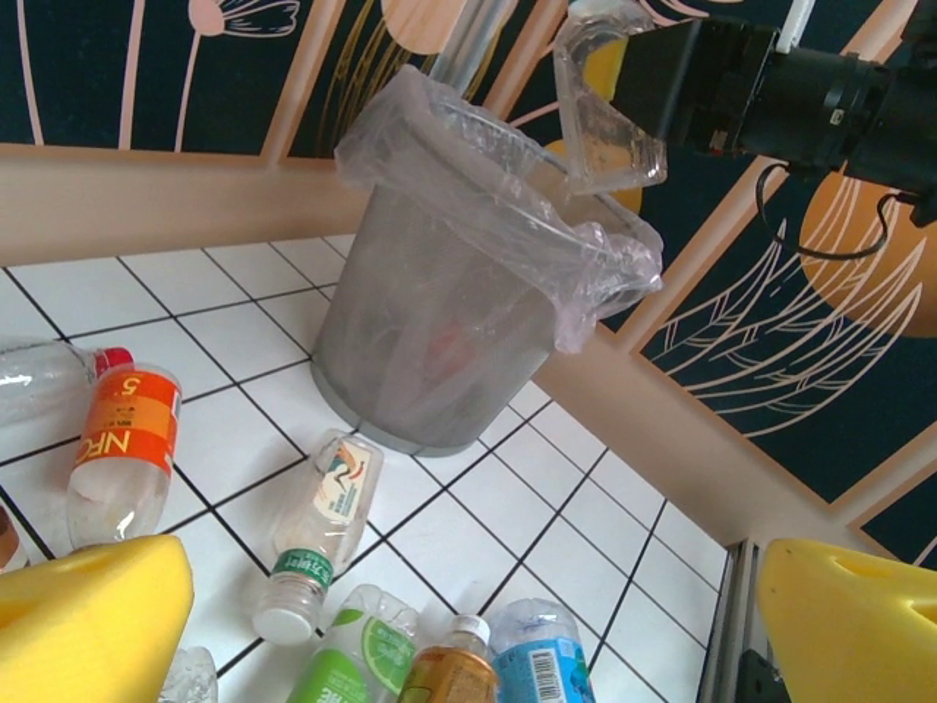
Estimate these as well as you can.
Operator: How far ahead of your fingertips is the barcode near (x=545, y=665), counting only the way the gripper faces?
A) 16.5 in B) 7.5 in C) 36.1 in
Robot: B
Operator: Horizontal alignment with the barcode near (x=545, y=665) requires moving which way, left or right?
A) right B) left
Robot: A
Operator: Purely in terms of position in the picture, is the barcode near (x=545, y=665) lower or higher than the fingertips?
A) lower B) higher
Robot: A
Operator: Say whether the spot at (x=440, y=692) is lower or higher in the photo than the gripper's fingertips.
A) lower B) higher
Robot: A
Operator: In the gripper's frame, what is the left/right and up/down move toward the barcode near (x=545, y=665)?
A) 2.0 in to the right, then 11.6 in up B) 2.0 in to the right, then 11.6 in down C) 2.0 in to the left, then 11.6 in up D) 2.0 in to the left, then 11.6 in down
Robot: B
